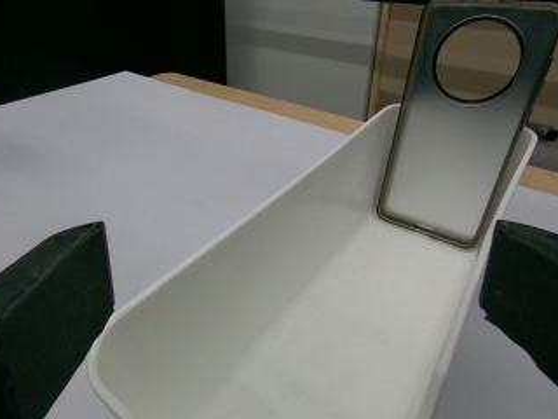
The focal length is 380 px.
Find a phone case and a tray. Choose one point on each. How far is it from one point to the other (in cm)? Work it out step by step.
Phone case: pixel (457, 149), depth ≈ 27.8 cm
Tray: pixel (311, 288), depth ≈ 25.7 cm
Offset in the image plane ≈ 14.8 cm
Depth offset = 27.8 − 25.7 = 2.1 cm
Distance = √(offset in the image plane² + depth offset²) = √(14.8² + 2.1²) = 14.9 cm
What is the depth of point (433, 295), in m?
0.25
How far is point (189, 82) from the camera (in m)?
0.72
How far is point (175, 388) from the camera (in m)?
0.17
